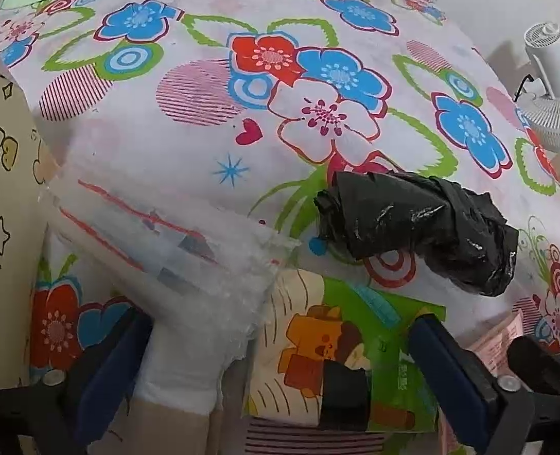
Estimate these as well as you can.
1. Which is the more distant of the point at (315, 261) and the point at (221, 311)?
point at (315, 261)
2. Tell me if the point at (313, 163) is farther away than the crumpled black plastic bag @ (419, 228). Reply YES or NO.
YES.
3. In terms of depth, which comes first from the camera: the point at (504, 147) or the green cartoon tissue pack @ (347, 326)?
green cartoon tissue pack @ (347, 326)
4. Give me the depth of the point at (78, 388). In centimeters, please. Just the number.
6.1
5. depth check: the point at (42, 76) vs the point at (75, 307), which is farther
point at (42, 76)
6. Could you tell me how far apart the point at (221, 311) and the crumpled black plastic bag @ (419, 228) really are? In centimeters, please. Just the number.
8.1
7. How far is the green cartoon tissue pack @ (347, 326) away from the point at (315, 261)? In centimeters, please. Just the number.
4.0
